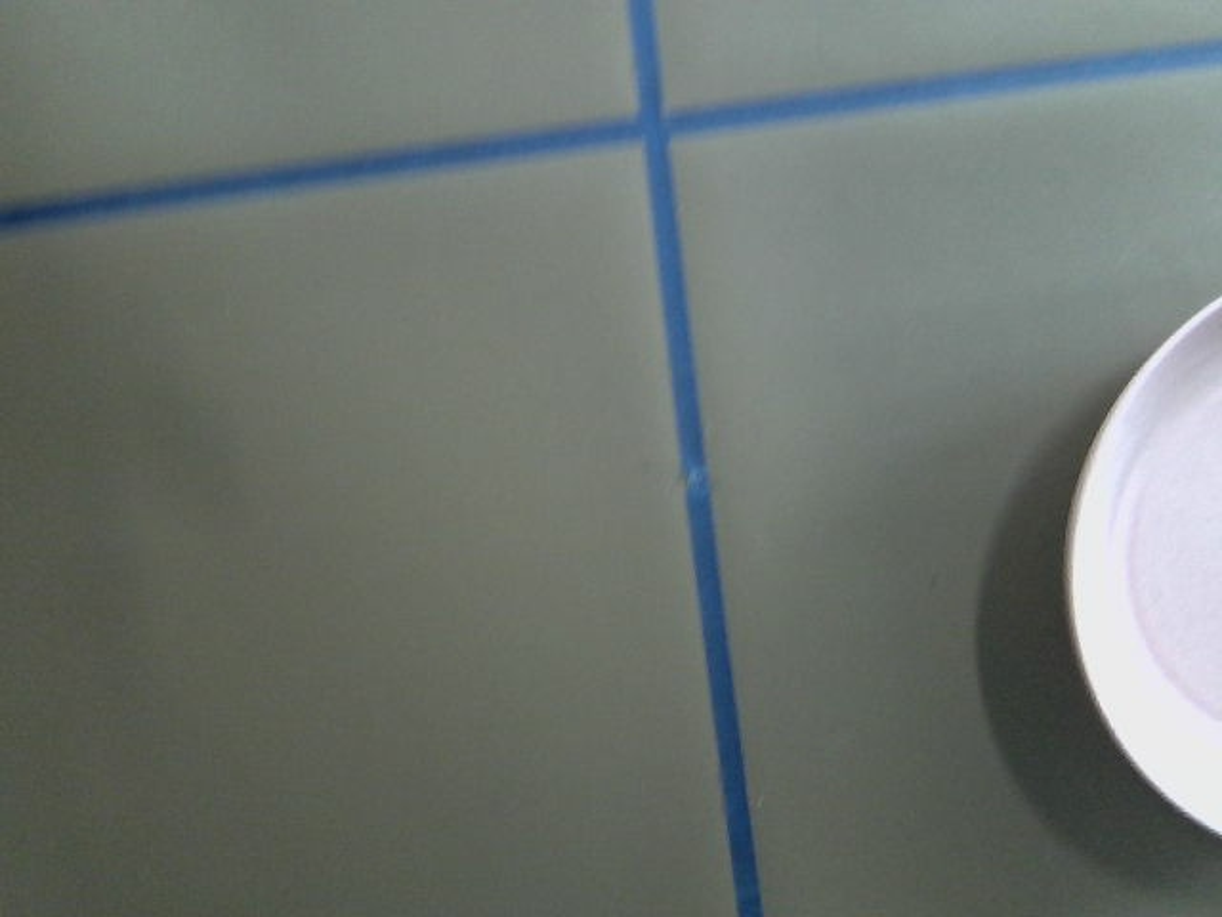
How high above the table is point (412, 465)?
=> 0.000 m
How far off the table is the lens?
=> 0.350 m
